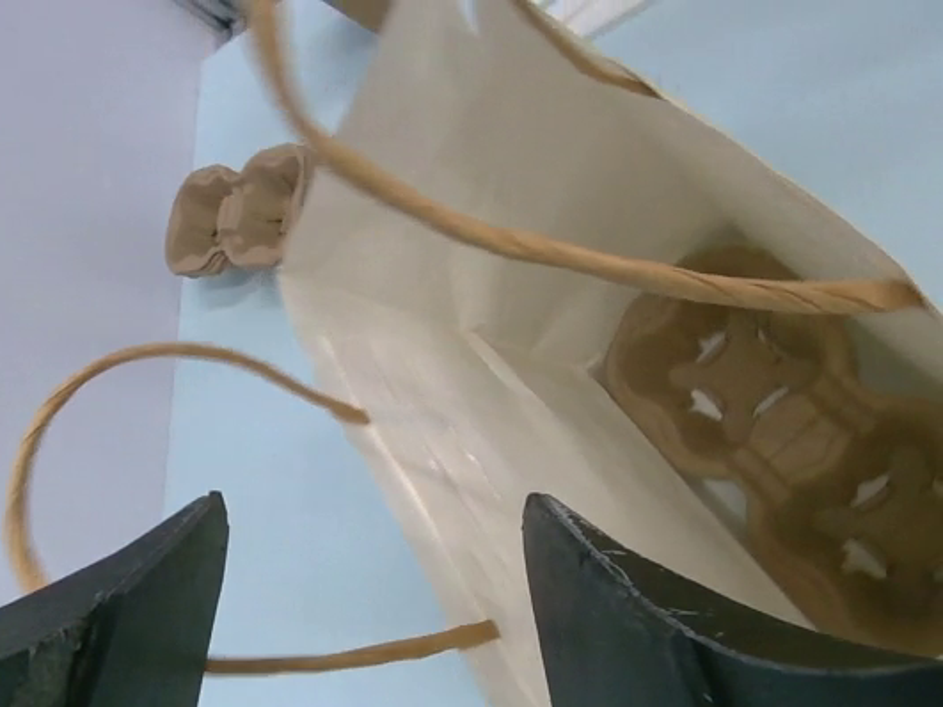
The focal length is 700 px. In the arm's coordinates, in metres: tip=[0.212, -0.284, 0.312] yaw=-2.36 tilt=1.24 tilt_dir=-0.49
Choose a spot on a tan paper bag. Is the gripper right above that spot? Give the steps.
Tan paper bag: pixel (471, 350)
Where the gripper would land: (723, 561)
Offset right in the picture ≈ -0.062 m
Offset up in the picture ≈ 0.091 m
Picture right, in the arm's axes = (cos(yaw), sin(yaw)) = (cos(-2.36), sin(-2.36)) = (-0.710, -0.704)
Picture up, in the arm's axes = (-sin(yaw), cos(yaw)) = (0.704, -0.710)
Move = offset right × picture right + offset up × picture up = -0.062 × (-0.710, -0.704) + 0.091 × (0.704, -0.710) = (0.108, -0.021) m
Goal = tip + move = (0.212, -0.284) + (0.108, -0.021) = (0.320, -0.305) m
Distance to move = √(0.108² + (-0.021)²) = 0.110 m
Lined up (within 0.02 m)? 0.110 ≥ 0.02, so no
